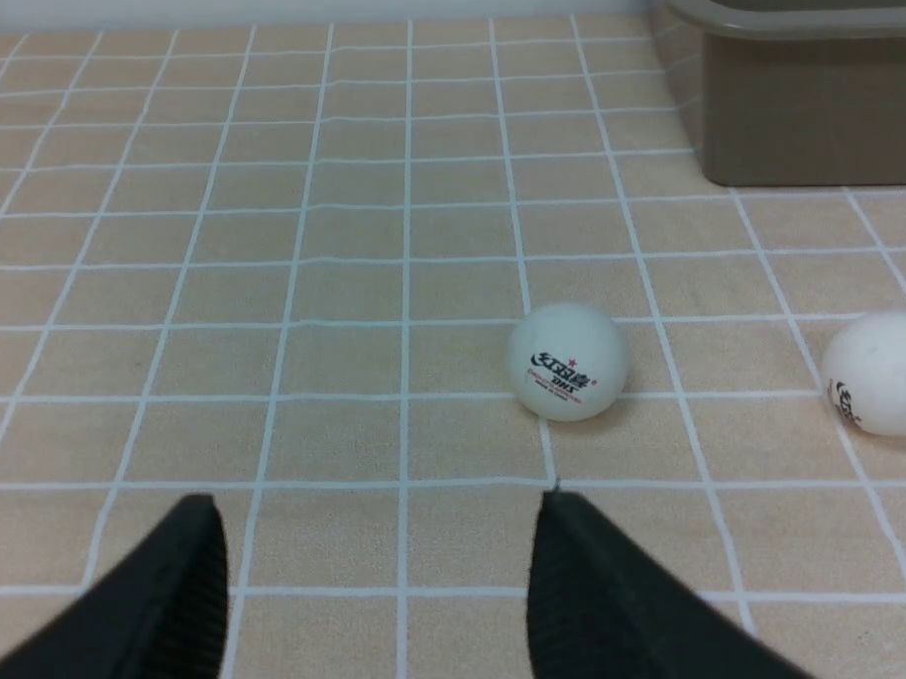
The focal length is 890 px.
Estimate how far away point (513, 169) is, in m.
0.405
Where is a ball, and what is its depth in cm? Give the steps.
Location: (565, 348)
Opposite edges: (507, 361), (628, 361)
Span in pixels = 628 - 507 = 121 px
Actual span: about 3.9 cm
Distance from the camera = focal length * actual span / span in pixels = 890 * 3.9 / 121 = 28.7 cm
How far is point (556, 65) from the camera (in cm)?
49.1
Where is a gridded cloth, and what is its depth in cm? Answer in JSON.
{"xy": [142, 266], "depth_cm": 37.6}
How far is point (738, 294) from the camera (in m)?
0.340
